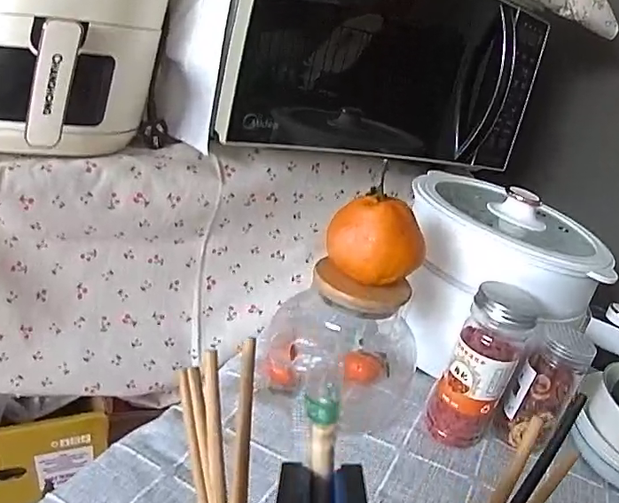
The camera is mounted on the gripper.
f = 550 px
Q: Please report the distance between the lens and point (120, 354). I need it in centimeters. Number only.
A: 58.9
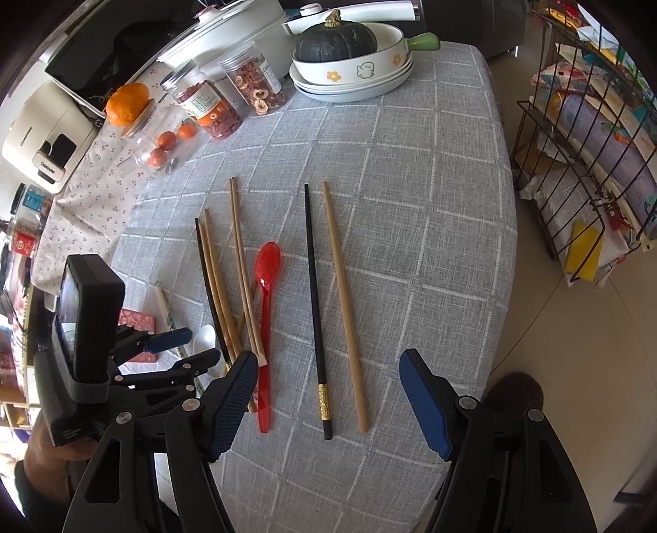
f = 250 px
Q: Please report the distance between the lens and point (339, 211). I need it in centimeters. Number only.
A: 23.7
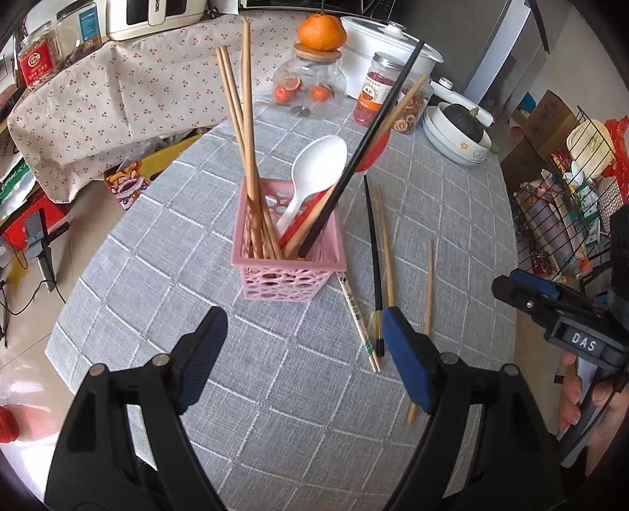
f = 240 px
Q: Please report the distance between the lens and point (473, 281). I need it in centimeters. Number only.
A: 29.8
